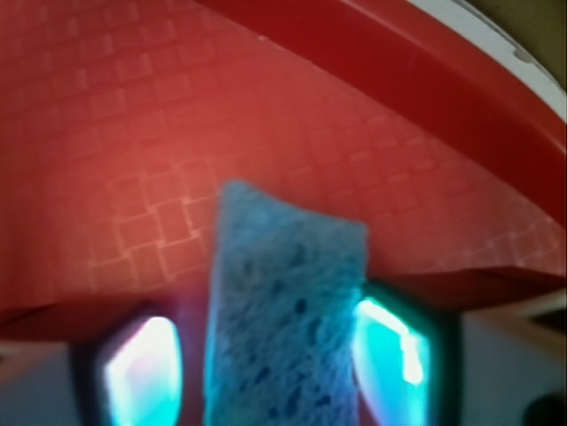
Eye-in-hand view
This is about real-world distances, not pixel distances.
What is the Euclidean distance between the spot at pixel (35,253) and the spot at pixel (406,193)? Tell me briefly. Looks like 9.5cm.
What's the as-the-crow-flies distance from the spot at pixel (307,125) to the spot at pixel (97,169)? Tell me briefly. 5.4cm or so.
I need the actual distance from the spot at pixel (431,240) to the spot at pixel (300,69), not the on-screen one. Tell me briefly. The distance is about 5.8cm.
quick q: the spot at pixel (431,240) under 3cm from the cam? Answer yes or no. no
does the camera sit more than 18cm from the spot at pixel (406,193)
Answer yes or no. no
